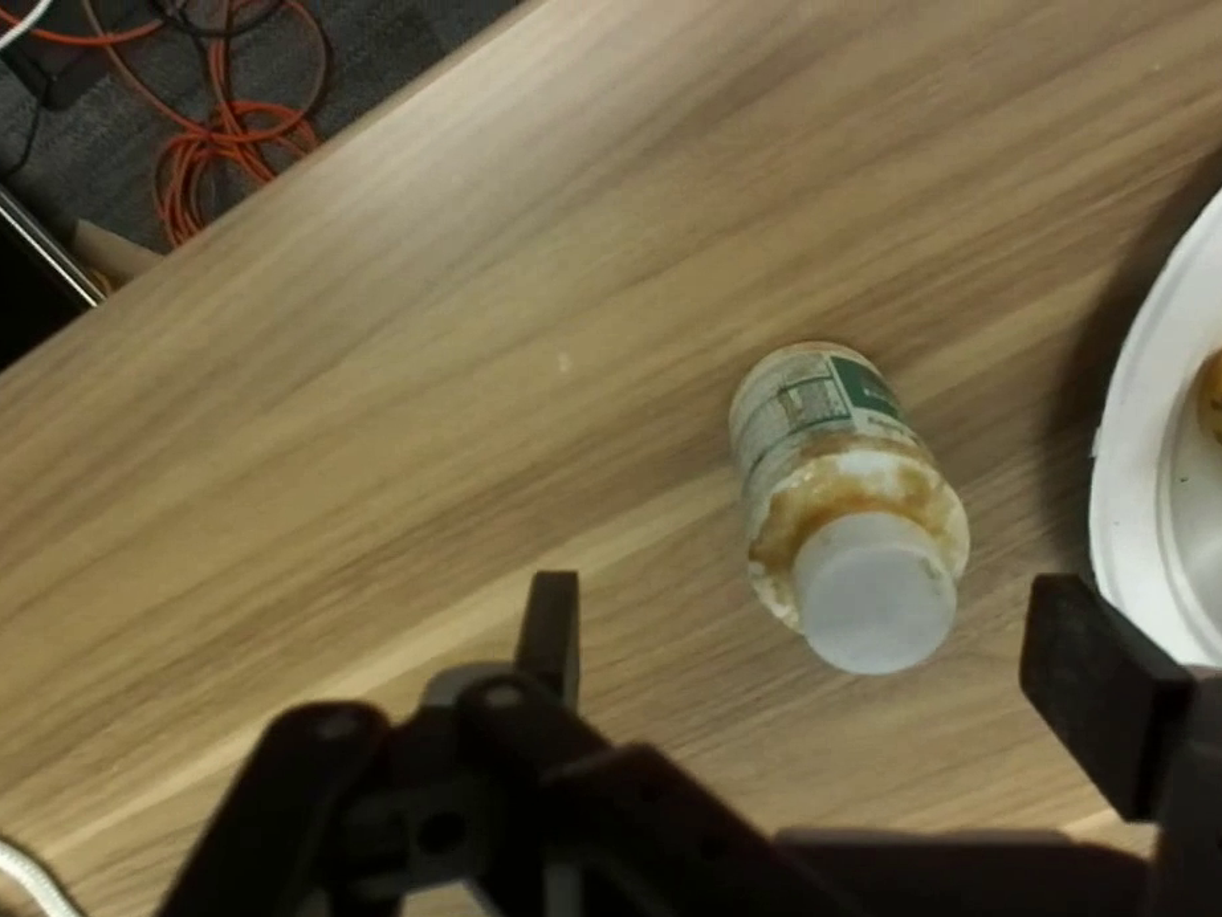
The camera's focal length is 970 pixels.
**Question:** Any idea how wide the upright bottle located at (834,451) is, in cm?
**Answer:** 4.0 cm

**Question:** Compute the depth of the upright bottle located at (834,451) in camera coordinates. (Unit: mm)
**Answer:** 178 mm

